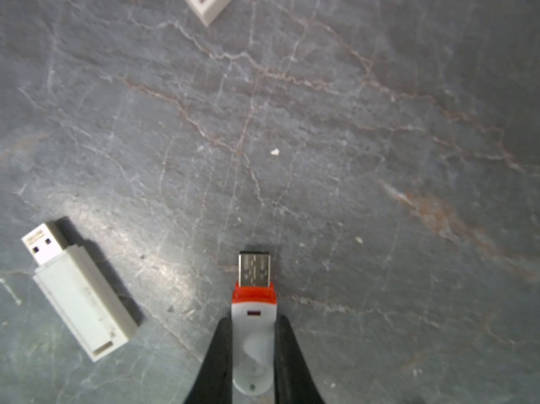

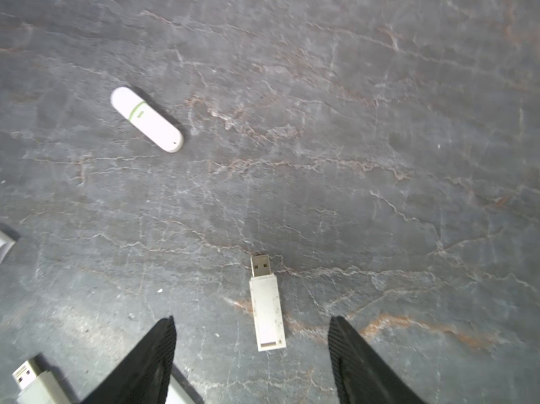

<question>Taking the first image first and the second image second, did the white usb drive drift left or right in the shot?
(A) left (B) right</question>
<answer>(B)</answer>
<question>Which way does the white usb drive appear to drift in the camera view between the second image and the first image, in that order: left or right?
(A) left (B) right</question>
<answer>(A)</answer>
